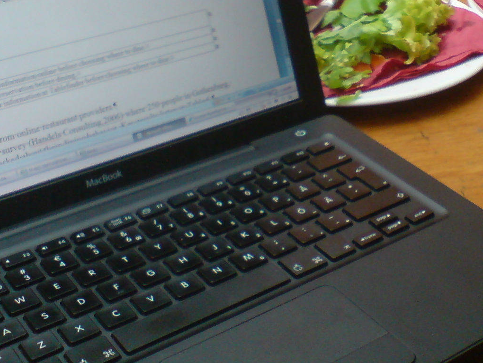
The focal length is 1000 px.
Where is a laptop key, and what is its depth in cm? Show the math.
Pixel: (199, 308)
Opposite edges: (117, 341), (284, 273)
Apparent span = sqrt((284 - 117)^2 + (341 - 273)^2) = 180 px
Actual span ≈ 9.5 cm
Distance = focal length * actual span / apparent span = 1000 * 9.5 / 180 = 52.8 cm
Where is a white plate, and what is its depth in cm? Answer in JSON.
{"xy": [411, 84], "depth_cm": 73.3}
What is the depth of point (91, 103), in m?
0.600
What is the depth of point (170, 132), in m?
0.624
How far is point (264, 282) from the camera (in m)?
0.544
